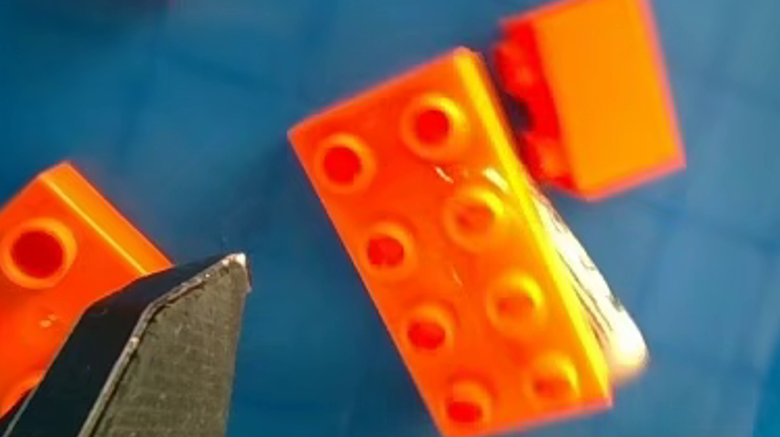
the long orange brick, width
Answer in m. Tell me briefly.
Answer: 0.033m, roughly.
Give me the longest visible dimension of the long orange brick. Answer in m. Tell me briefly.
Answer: Around 0.061m, longest side.
